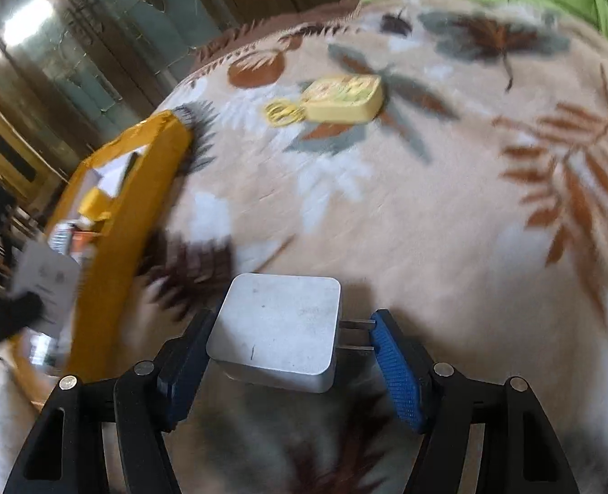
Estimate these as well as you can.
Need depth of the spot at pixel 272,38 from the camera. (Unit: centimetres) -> 37.8 cm
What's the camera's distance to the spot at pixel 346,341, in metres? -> 0.123 m
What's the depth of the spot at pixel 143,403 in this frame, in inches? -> 2.3 in
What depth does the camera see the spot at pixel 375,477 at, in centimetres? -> 8.6 cm
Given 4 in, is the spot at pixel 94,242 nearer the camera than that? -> No
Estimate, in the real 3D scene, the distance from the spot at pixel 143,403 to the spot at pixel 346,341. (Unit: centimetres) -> 9.0 cm
